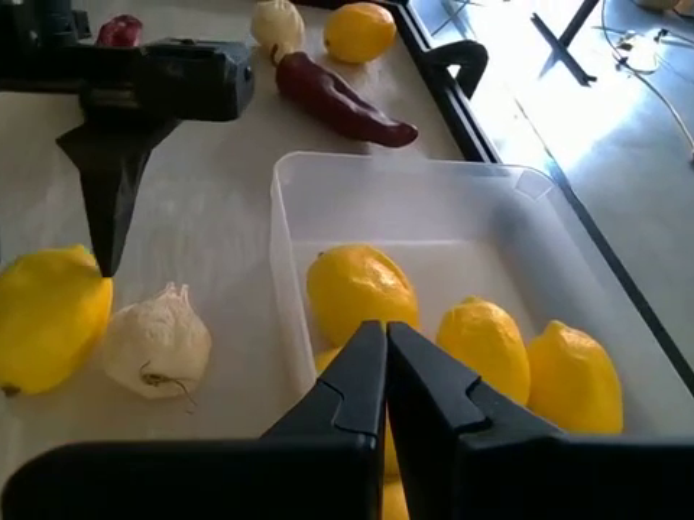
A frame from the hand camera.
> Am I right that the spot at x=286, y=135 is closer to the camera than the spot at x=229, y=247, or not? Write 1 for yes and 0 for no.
0
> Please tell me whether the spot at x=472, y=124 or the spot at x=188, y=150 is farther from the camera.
It's the spot at x=472, y=124.
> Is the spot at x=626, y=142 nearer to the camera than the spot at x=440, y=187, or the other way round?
The nearer one is the spot at x=440, y=187.
